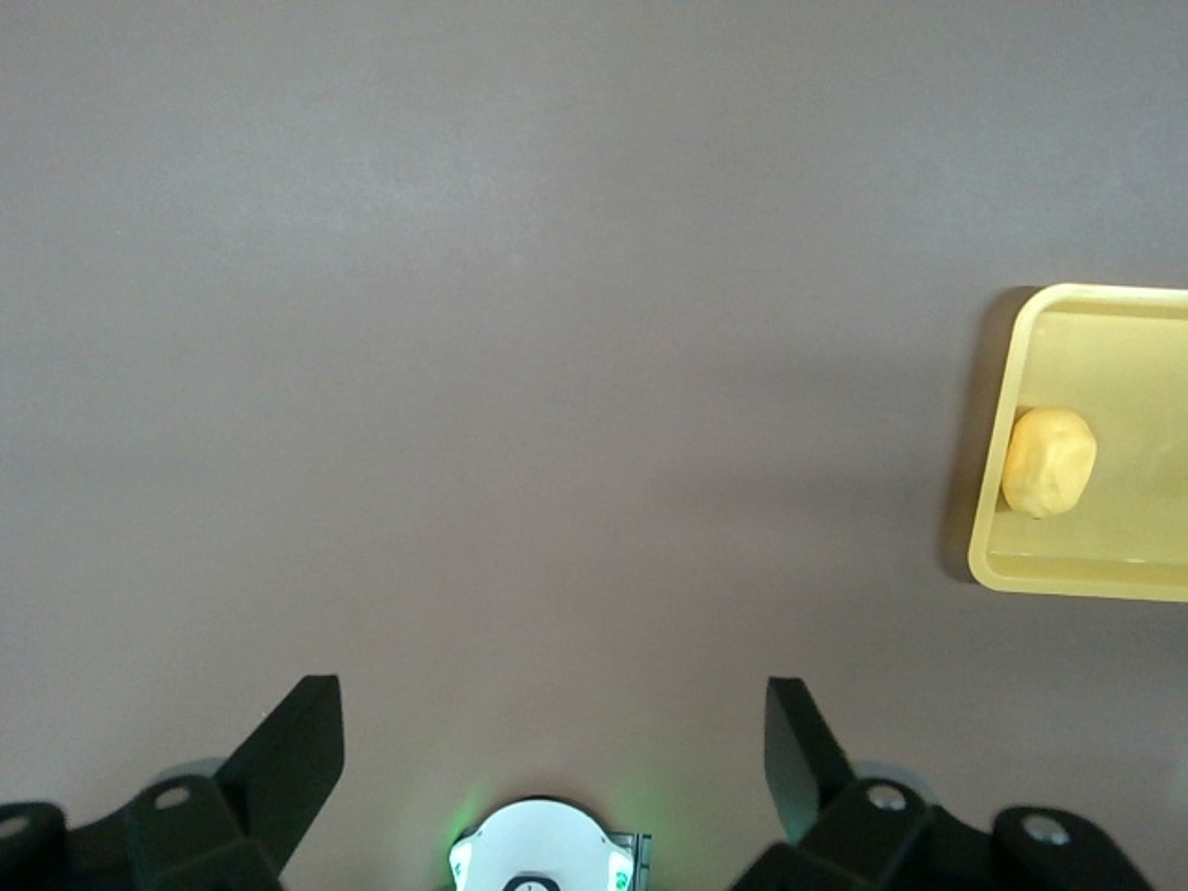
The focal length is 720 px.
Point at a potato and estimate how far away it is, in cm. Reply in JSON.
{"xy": [1049, 463], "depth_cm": 54.7}
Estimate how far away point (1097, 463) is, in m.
0.59
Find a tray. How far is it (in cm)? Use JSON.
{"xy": [1096, 322], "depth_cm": 56.3}
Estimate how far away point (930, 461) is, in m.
0.60
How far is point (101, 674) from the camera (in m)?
0.68
